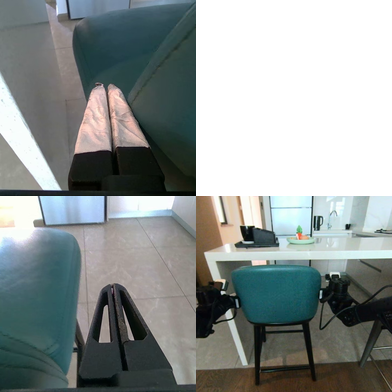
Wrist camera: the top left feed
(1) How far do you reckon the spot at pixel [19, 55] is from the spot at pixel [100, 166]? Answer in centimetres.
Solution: 23.3
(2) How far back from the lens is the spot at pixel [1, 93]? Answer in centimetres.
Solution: 19.6
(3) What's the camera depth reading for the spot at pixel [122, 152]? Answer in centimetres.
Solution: 7.6
